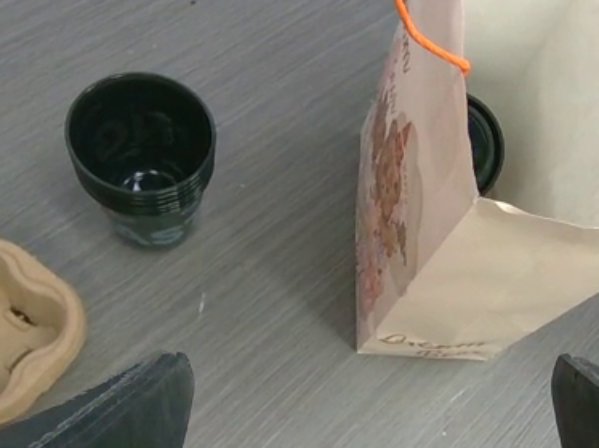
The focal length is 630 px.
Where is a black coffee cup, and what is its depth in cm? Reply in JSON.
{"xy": [138, 128], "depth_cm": 43.9}
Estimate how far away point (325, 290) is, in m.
0.519
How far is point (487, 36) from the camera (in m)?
0.458
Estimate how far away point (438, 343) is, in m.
0.469
